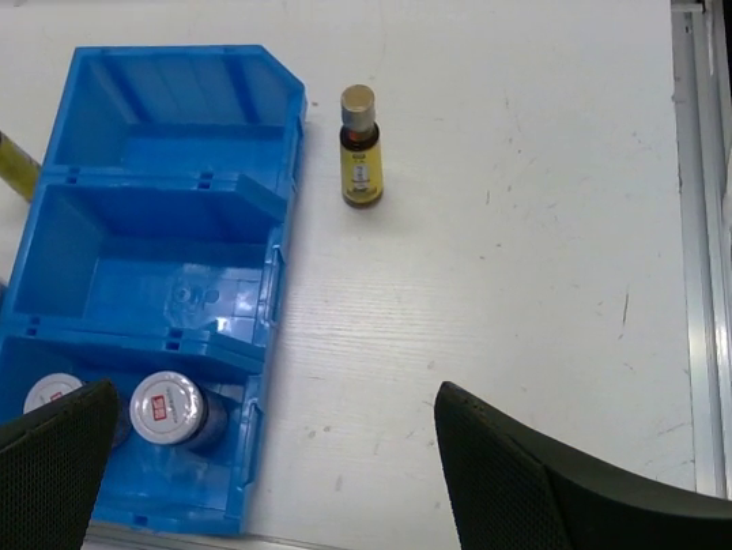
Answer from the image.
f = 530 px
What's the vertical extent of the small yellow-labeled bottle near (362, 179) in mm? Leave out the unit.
151

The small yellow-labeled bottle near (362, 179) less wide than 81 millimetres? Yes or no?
yes

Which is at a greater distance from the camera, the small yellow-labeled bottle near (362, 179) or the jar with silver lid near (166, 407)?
small yellow-labeled bottle

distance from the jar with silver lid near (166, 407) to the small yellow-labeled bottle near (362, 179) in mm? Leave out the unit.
287

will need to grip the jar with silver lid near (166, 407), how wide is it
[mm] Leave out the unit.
56

